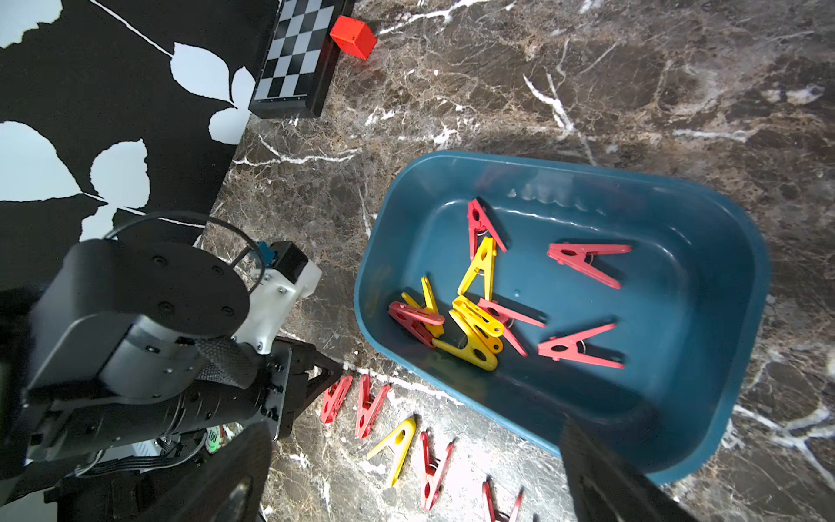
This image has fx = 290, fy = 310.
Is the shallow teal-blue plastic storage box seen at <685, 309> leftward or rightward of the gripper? Right.
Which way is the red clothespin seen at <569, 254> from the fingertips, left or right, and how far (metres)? 0.128 m right.
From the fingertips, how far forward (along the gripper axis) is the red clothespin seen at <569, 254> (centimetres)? 15.9 cm.
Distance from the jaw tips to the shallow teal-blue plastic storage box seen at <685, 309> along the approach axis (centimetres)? 10.9 cm.
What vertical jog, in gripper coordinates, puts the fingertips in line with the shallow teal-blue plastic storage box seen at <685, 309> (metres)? 0.027 m down.
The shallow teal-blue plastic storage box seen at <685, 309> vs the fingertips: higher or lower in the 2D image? Higher.
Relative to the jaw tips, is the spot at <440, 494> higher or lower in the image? Lower.
